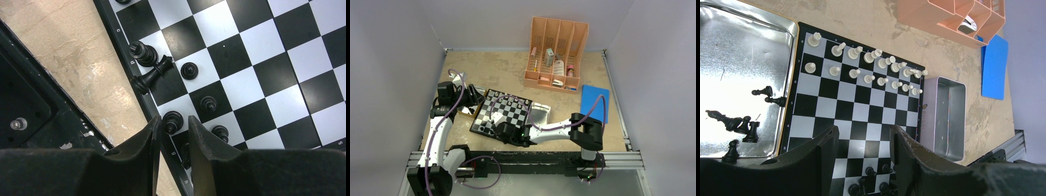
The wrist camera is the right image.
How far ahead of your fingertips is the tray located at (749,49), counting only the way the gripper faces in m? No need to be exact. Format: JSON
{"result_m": 0.13}
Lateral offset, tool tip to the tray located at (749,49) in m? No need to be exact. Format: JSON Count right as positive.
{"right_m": -0.17}
